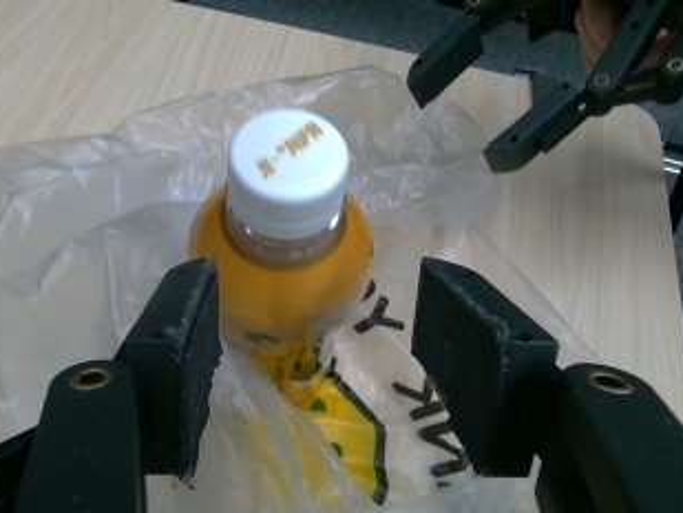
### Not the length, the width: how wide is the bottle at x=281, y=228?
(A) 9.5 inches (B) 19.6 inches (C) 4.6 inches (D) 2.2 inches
(D)

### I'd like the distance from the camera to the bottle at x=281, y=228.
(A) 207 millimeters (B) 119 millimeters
(B)

